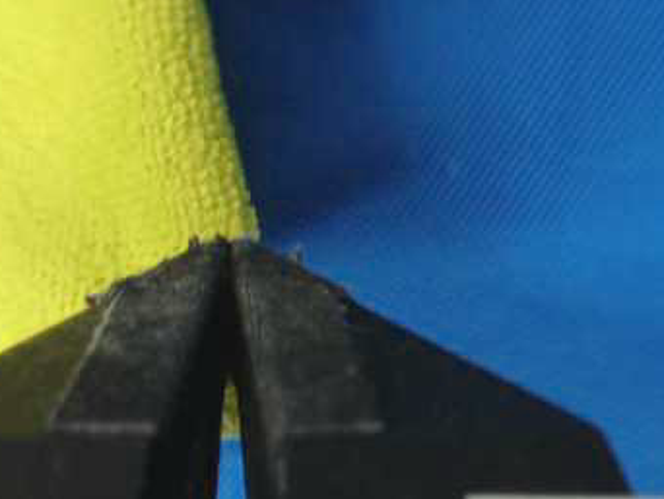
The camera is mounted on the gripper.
distance camera to the spot at (420, 140): 22.9cm
distance camera to the spot at (375, 12): 22.7cm
distance camera to the spot at (241, 144): 22.7cm
distance camera to the spot at (624, 101): 23.1cm
distance camera to the spot at (443, 280): 23.0cm
distance camera to the spot at (505, 131): 23.1cm
